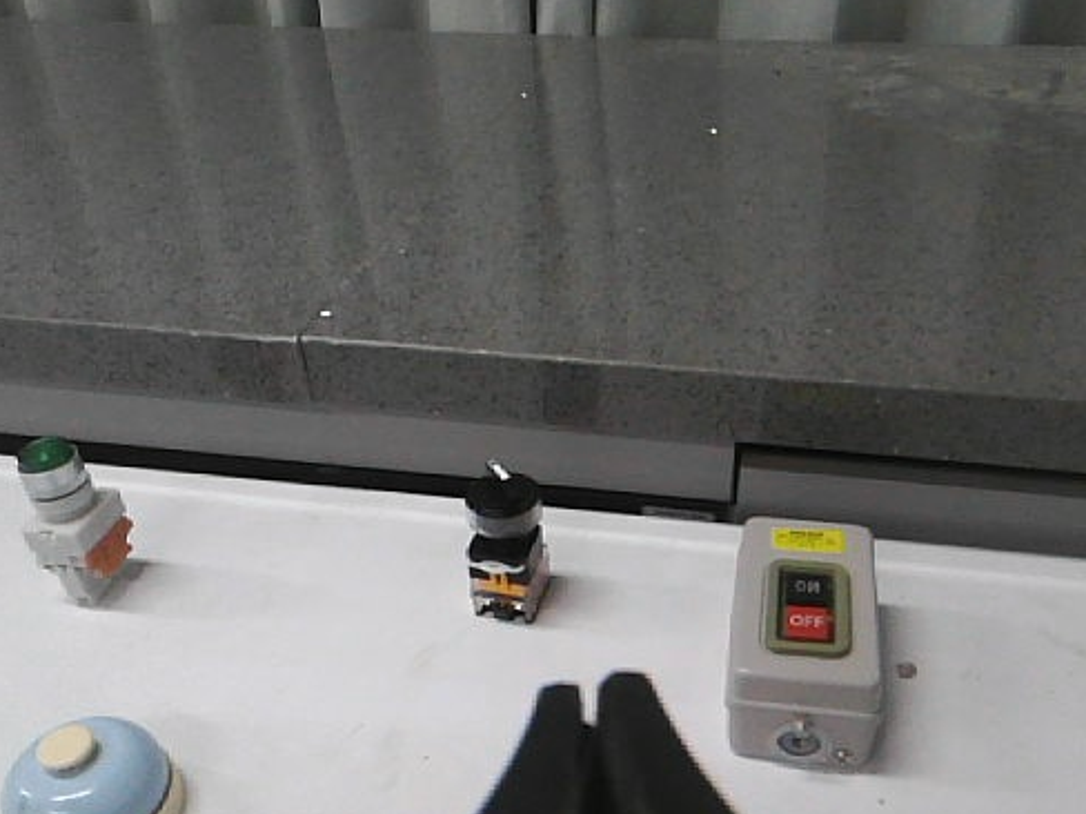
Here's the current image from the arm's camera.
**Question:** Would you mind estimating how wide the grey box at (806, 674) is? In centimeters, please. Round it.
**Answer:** roughly 6cm

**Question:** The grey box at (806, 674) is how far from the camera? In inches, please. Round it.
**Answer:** roughly 16in

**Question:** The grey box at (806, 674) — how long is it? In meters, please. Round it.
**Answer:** roughly 0.10m

